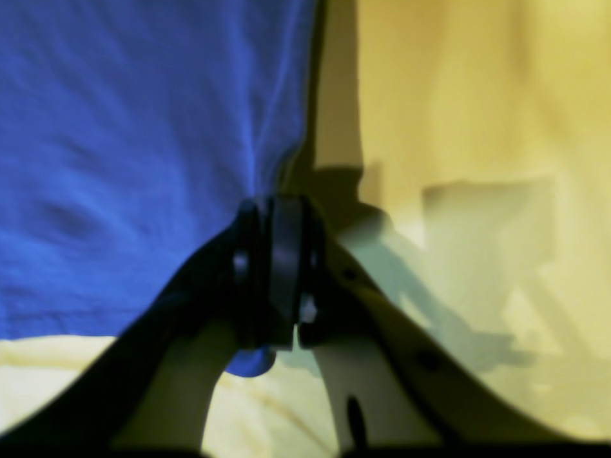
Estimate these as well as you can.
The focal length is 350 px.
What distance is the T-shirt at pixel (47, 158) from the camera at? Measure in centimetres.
approx. 17.1 cm
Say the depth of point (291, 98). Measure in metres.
approx. 0.149 m
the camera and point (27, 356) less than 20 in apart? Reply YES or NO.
YES
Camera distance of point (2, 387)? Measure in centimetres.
approx. 22.8 cm
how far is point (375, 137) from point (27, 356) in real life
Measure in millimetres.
approx. 260 mm
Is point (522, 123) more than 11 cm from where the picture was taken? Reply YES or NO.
YES
